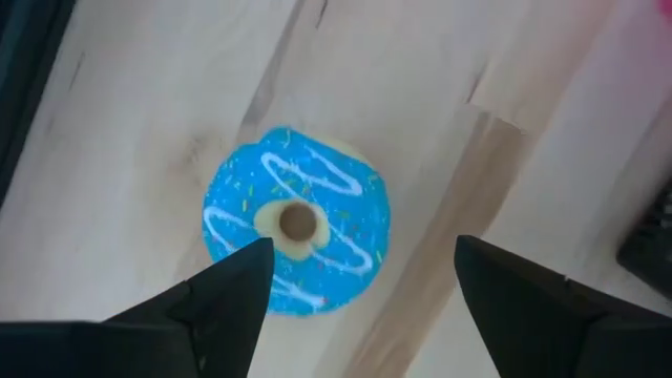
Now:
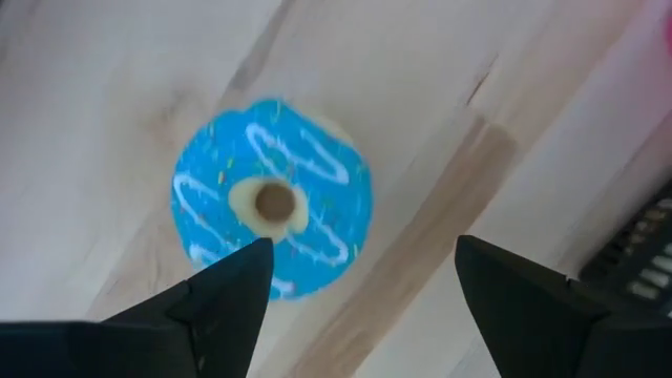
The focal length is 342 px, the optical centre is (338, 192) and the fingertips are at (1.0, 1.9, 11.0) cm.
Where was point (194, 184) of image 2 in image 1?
[222, 214]
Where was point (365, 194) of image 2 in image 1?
[381, 202]
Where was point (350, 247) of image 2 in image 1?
[373, 255]
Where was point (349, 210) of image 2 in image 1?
[367, 219]
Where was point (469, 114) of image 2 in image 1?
[472, 112]
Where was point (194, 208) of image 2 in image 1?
[224, 236]
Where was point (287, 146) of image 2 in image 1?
[300, 168]
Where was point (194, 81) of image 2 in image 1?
[212, 123]
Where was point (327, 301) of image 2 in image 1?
[361, 312]
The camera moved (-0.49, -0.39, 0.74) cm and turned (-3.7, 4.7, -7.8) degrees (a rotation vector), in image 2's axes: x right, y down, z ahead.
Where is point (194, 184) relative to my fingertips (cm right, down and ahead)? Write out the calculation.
In image 1: (222, 214)
Lens distortion: small
Corrected for the turn = (222, 214) rotated by (3.7, -4.7, 7.8) degrees = (189, 174)
Disparity in y = 174 - 184 = -10 px
Pixels from centre = 174 - 192 = -18 px
Depth = (focal length * move down - pixels from centre * move ahead) / disparity = (342 * (-0.39) - (-18) * 0.74) / (-10) = (-133.38 - (-13.32)) / (-10) = -120.06 / (-10) = 12.0 cm
Right of the camera = (x - centre x) * depth / focal length = (194 - 338) * 12.0 / 342 = -5.1 cm
Down from the camera = (y - centre y) * depth / focal length = (184 - 192) * 12.0 / 342 = -0.3 cm
Offset = (right, down, depth) - fingertips = (-5.1, -0.3, 12.0) - (1.0, 1.9, 11.0) = (-6.1, -2.2, 1.0) cm
Between the fingers? no
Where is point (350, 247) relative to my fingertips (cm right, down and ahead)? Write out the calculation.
In image 1: (373, 255)
Lens distortion: small
Corrected for the turn = (373, 255) rotated by (3.7, -4.7, 7.8) degrees = (337, 234)
Disparity in x = 337 - 350 = -13 px
Pixels from centre = 337 - 338 = -1 px
Depth = (focal length * move right - pixels from centre * move ahead) / disparity = (342 * (-0.49) - (-1) * 0.74) / (-13) = (-167.58 - (-0.74)) / (-13) = -166.84 / (-13) = 12.8 cm
Right of the camera = (x - centre x) * depth / focal length = (350 - 338) * 12.8 / 342 = 0.4 cm
Down from the camera = (y - centre y) * depth / focal length = (247 - 192) * 12.8 / 342 = 2.1 cm
Offset = (right, down, depth) - fingertips = (0.4, 2.1, 12.8) - (1.0, 1.9, 11.0) = (-0.6, 0.2, 1.8) cm
Between the fingers? no
